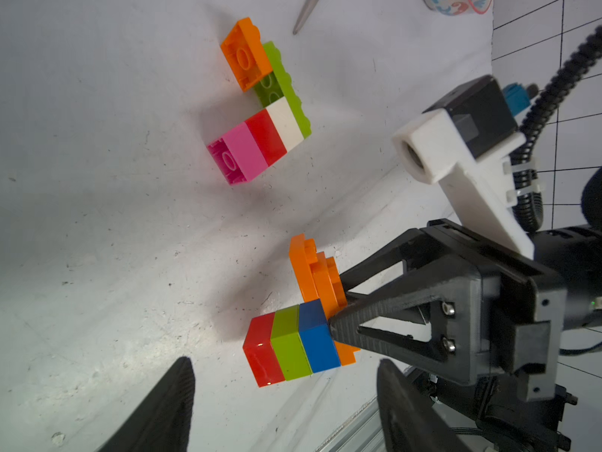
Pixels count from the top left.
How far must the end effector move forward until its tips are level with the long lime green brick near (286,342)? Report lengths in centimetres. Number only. 5
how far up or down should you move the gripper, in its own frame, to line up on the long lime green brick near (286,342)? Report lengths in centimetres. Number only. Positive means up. -4
